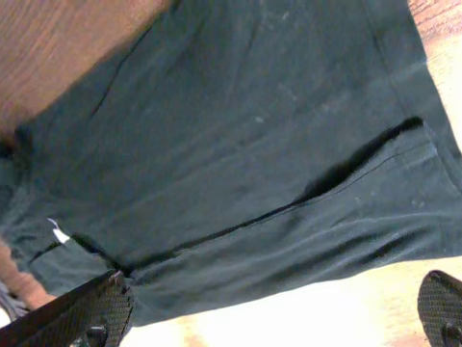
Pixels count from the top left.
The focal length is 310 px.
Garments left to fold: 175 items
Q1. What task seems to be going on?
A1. A dark piece of fabric seems to be being folded or flattened out.

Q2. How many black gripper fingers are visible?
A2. Two

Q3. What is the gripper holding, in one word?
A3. Nothing

Q4. pointing line of jaws within 40 mm of the shirt located at x=257, y=145
A4. yes

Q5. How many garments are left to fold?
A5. There are 175 items left to fold.

